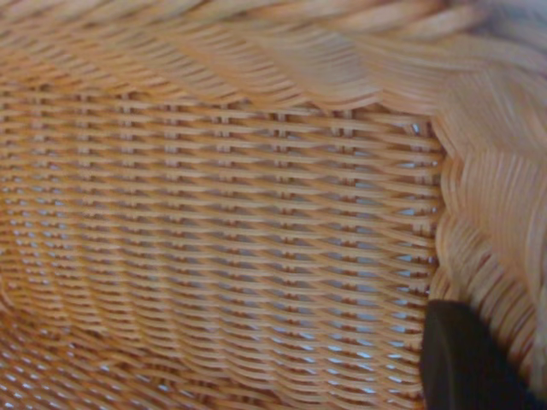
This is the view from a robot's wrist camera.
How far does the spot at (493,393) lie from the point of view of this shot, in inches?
3.4 in.
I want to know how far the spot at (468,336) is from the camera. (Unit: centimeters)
10.5 cm.
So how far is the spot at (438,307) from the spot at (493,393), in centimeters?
3.3 cm.
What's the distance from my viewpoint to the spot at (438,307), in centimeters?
11.9 cm.
